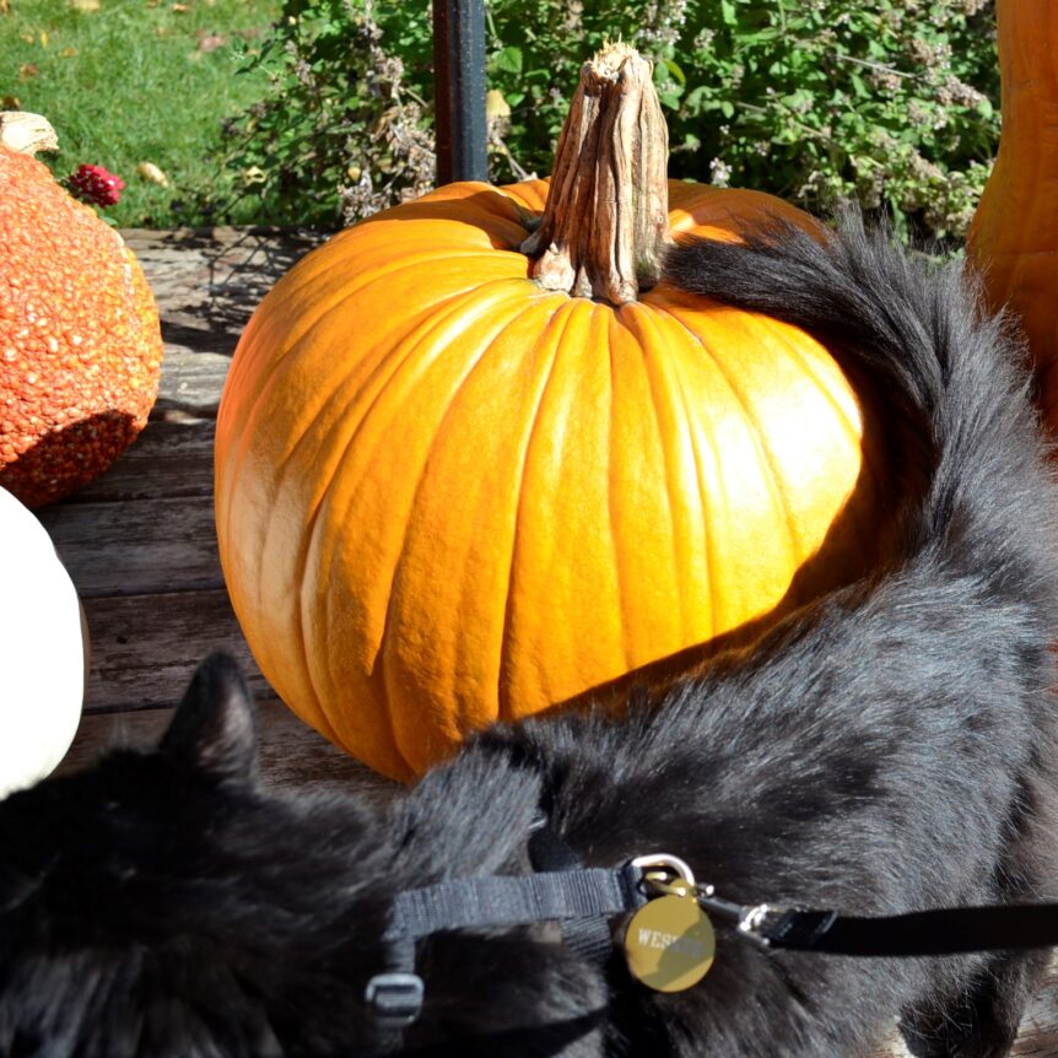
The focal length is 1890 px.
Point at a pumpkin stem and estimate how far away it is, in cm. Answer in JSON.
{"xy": [608, 185], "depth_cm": 80.5}
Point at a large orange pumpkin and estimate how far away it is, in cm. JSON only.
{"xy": [517, 468], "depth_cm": 76.6}
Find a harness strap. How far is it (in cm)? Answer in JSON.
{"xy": [516, 900], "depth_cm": 58.8}
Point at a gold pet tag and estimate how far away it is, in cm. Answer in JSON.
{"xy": [670, 944], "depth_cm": 60.8}
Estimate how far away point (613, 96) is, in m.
0.800
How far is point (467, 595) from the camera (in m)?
0.773
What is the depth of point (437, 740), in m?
0.803
